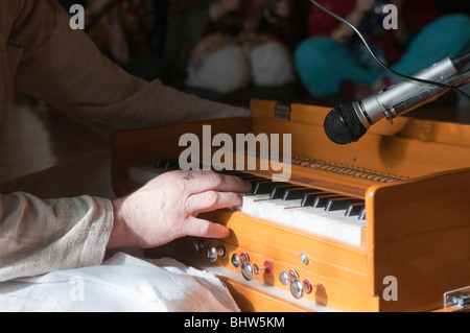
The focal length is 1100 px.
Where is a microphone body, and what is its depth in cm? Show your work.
Pixel: (405, 94)
Opposite edges: (359, 118), (456, 70)
Size in pixels = sqrt((456 - 359)^2 + (118 - 70)^2) = 108 px
Actual size: about 13.0 cm
Distance = focal length * actual size / size in pixels = 1100 * 13.0 / 108 = 132.4 cm
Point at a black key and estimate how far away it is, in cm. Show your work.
Pixel: (339, 204)
Opposite edges: (325, 207), (361, 200)
Size in pixels = sqrt((361 - 325)^2 + (207 - 200)^2) = 37 px
Actual size: about 4.2 cm
Distance = focal length * actual size / size in pixels = 1100 * 4.2 / 37 = 124.9 cm
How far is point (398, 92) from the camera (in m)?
1.317
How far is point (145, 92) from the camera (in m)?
1.700
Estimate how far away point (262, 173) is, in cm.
143.1
